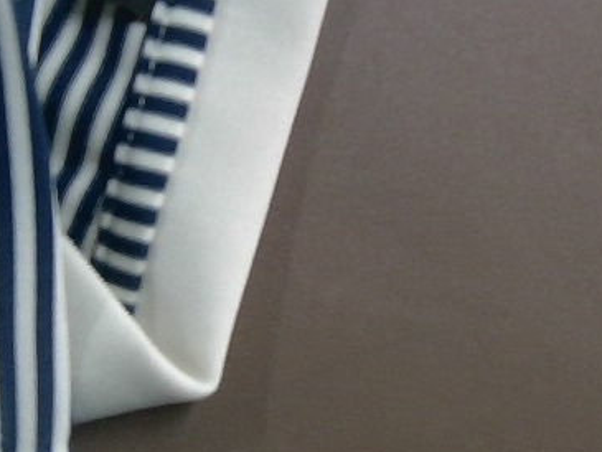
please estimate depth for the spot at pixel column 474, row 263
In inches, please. Roughly 6.5 inches from the viewpoint.
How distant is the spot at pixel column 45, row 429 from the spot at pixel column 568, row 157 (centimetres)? They're about 12.2 centimetres apart.
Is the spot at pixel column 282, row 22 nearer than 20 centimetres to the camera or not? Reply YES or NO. YES
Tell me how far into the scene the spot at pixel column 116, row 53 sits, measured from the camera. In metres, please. That's 0.144 metres.
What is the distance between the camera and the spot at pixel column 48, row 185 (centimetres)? It's 14.0 centimetres away.
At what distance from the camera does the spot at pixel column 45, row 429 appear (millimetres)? Estimated at 140 millimetres.
